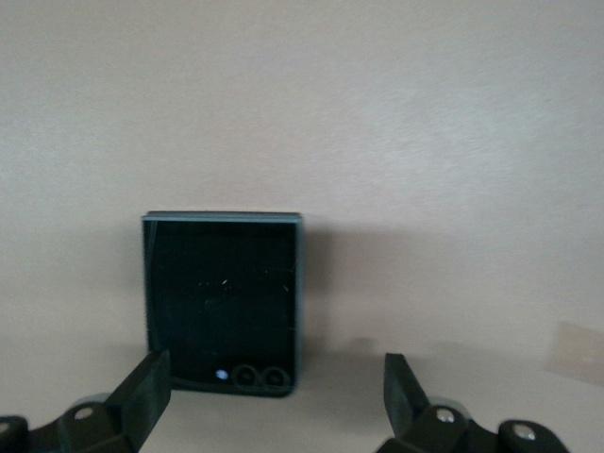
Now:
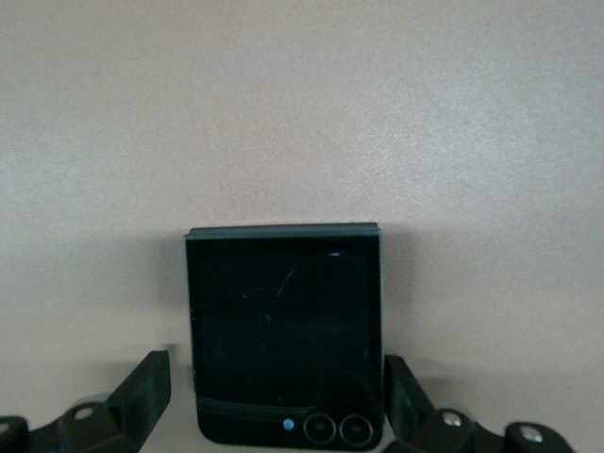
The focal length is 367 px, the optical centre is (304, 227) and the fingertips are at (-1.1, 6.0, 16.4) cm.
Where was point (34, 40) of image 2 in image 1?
[24, 37]
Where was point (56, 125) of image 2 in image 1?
[39, 113]
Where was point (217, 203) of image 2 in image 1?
[173, 190]
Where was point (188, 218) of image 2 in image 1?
[148, 202]
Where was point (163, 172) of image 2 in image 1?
[130, 161]
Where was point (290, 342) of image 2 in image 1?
[222, 308]
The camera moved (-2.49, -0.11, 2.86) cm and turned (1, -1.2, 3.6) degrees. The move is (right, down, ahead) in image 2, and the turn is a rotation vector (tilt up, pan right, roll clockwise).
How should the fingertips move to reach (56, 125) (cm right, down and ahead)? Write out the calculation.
Same point in image 1: (39, 113)
Lens distortion: small
With the camera's turn undone = (39, 113) rotated by (-1, 1.2, -3.6) degrees = (45, 138)
Disparity in y = 138 − 125 = 13 px
Pixels from centre = 138 − 227 = -89 px
Depth = (focal length × move down − pixels from centre × move ahead) ÷ disparity = (367 × (-0.11) − (-89) × 2.86) ÷ 13 = (-40.37 − (-254.54)) ÷ 13 = 214.17 ÷ 13 = 16.5 cm
Right of the camera ≈ -11.3 cm
Down from the camera ≈ -4.7 cm
Offset = (right, down, depth) − fingertips = (-11.3, -4.7, 16.5) − (-1.1, 6.0, 16.4) = (-10.2, -10.7, 0.1) cm
Between the fingers? no
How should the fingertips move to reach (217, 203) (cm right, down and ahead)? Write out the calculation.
Same point in image 1: (173, 190)
Lens distortion: small
With the camera's turn undone = (173, 190) rotated by (-1, 1.2, -3.6) degrees = (180, 205)
Disparity in x = 180 − 217 = -37 px
Pixels from centre = 180 − 304 = -124 px
Depth = (focal length × move right − pixels from centre × move ahead) ÷ disparity = (367 × (-2.49) − (-124) × 2.86) ÷ (-37) = (-913.83 − (-354.64)) ÷ (-37) = -559.19 ÷ (-37) = 15.1 cm
Right of the camera = (x − centre x) × depth ÷ focal length = (217 − 304) × 15.1 ÷ 367 = -3.6 cm
Down from the camera = (y − centre y) × depth ÷ focal length = (203 − 227) × 15.1 ÷ 367 = -1.0 cm
Offset = (right, down, depth) − fingertips = (-3.6, -1.0, 15.1) − (-1.1, 6.0, 16.4) = (-2.5, -7.0, -1.3) cm
Between the fingers? no
